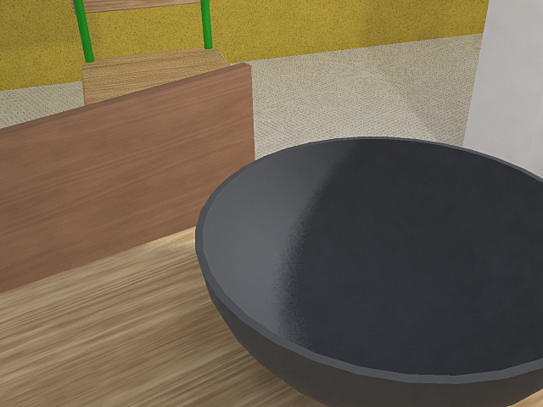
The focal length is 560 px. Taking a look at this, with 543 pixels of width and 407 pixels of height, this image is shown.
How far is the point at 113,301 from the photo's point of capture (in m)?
0.279

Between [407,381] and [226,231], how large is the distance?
0.385 feet

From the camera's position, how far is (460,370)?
0.759 ft

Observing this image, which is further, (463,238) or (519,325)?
(463,238)

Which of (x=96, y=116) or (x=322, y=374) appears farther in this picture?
(x=96, y=116)

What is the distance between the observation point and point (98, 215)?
77.3cm

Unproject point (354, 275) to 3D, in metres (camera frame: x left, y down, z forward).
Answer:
(-0.042, 0.036, 0.285)

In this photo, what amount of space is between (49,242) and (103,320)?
51.9cm

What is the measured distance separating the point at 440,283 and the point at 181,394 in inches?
5.30

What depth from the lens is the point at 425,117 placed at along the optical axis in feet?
8.090

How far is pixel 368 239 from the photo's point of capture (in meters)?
0.295

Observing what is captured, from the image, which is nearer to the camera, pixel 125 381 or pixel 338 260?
pixel 125 381

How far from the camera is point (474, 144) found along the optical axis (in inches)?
78.19

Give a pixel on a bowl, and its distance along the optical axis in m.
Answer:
(382, 271), 0.286 m

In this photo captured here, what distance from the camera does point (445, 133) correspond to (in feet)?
7.626

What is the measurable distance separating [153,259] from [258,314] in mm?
87

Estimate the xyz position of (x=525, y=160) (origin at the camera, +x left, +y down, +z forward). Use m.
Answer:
(-0.842, -0.142, 1.854)

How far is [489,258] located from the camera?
268mm
